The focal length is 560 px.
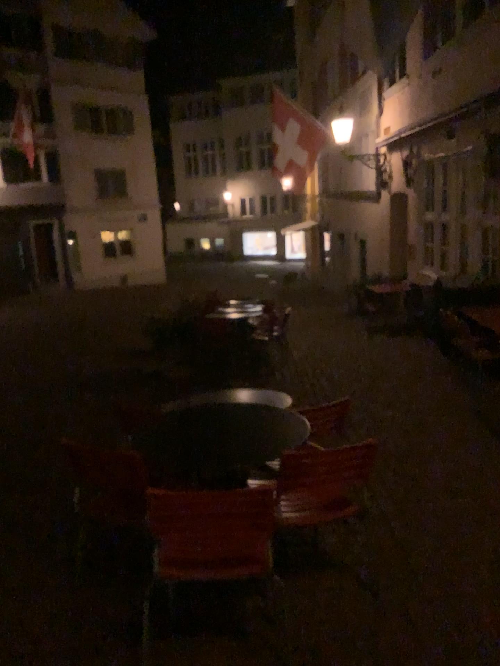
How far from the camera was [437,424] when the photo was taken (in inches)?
186

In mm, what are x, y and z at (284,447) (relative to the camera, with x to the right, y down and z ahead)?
(147, 511, 2357)

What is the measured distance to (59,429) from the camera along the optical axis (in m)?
4.94

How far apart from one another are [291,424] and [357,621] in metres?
0.85

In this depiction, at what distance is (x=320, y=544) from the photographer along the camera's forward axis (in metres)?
2.97

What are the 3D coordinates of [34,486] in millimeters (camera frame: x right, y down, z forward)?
(-1432, 1072, 3744)

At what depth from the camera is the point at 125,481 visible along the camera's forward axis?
2.35m

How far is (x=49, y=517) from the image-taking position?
3295mm

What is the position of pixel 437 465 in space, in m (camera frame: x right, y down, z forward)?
(1.31, 0.97, 3.90)

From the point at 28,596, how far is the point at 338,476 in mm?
1507

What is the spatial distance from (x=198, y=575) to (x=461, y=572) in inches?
53.8

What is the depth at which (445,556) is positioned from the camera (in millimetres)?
2795

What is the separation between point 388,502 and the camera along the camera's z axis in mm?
3412

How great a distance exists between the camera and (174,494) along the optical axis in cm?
188

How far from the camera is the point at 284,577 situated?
8.75 feet
